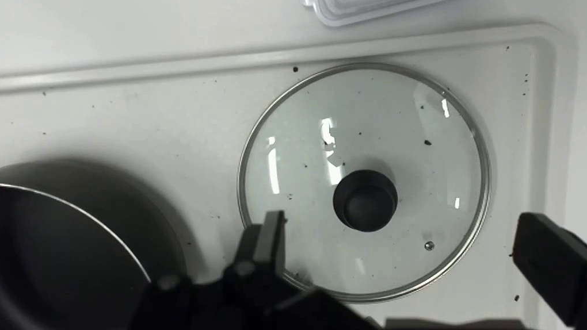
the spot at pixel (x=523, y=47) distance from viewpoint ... 37.4 cm
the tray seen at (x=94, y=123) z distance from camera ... 42.1 cm
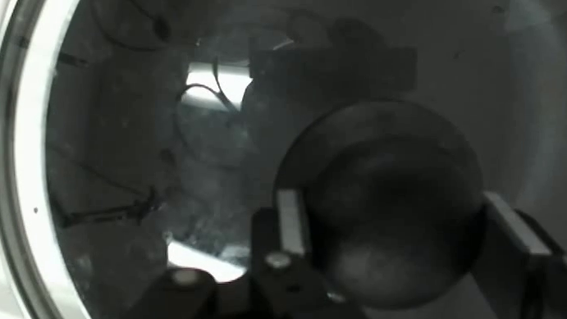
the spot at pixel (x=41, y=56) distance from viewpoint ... 20.3 cm
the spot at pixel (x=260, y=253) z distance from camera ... 13.5 cm
